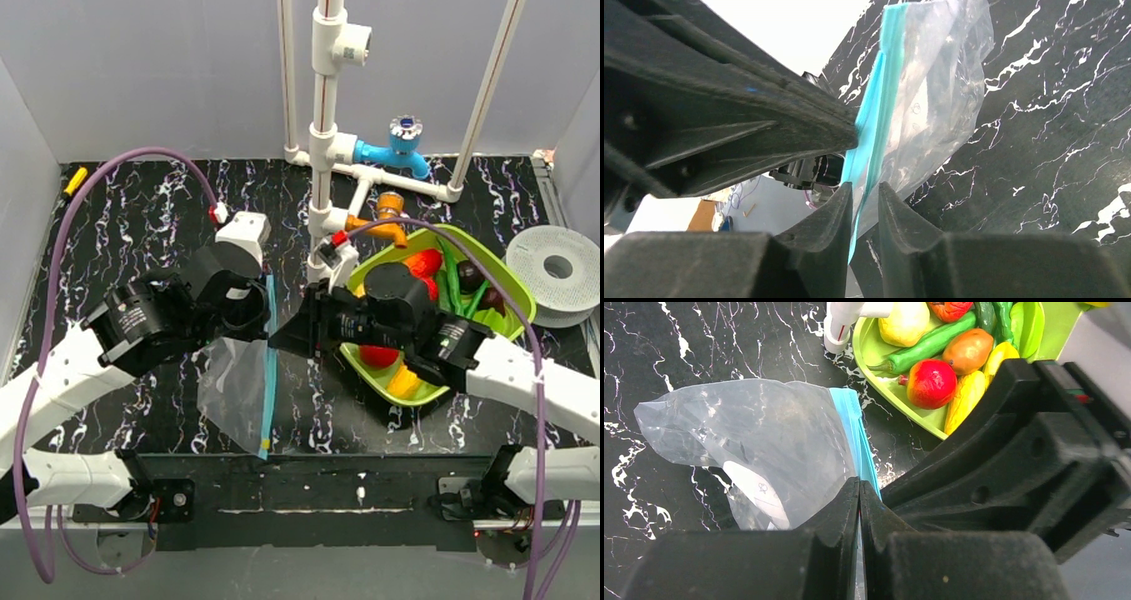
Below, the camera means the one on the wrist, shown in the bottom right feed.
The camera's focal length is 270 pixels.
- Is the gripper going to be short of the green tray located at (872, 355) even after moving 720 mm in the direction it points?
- no
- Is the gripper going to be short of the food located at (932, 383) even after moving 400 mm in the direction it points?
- no
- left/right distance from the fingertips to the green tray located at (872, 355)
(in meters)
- right 0.02 m
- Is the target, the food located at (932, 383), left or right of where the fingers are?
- right
